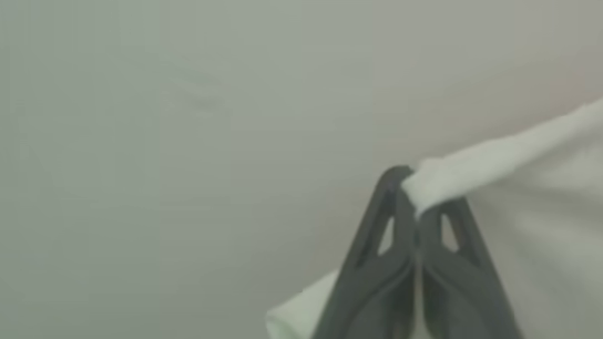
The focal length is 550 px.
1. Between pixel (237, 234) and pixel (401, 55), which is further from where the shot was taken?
Pixel (237, 234).
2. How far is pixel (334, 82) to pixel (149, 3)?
Around 9.5 cm.
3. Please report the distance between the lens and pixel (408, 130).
Around 28.7 cm.
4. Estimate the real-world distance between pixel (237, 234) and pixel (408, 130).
Around 11.7 cm.
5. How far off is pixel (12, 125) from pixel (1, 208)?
Around 3.9 cm.
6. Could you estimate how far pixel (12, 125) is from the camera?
Around 29.4 cm.
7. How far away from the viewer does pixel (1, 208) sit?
Around 29.1 cm.
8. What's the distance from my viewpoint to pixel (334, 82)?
Around 28.4 cm.
